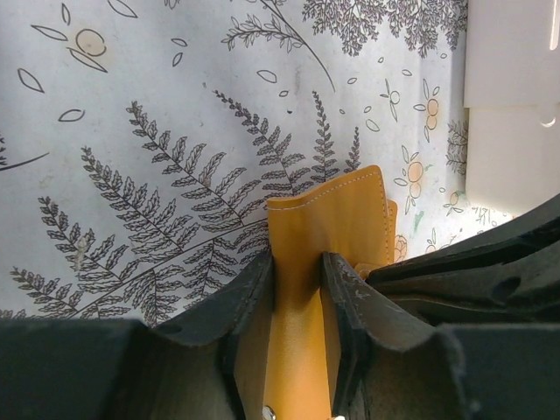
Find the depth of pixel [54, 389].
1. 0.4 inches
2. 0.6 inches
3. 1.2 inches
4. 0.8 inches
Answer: 3.
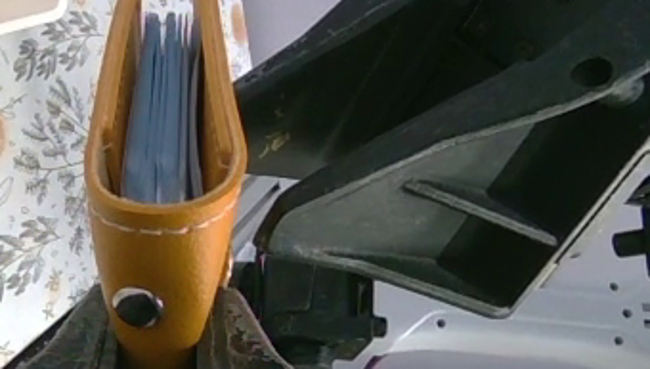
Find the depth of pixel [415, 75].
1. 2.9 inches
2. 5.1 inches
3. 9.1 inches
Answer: 3.
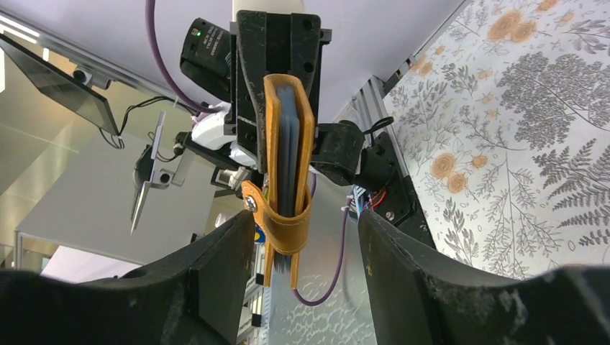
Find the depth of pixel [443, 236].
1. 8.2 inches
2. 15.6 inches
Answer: 2.
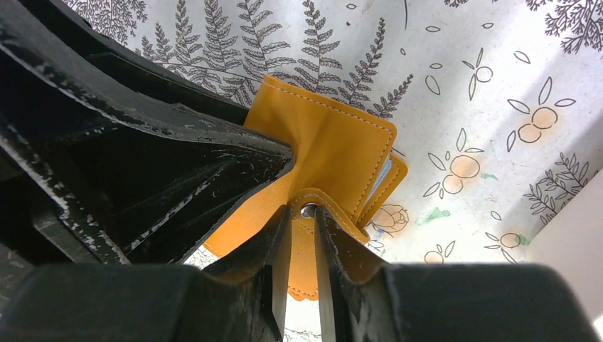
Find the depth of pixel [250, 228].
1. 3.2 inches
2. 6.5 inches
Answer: 2.
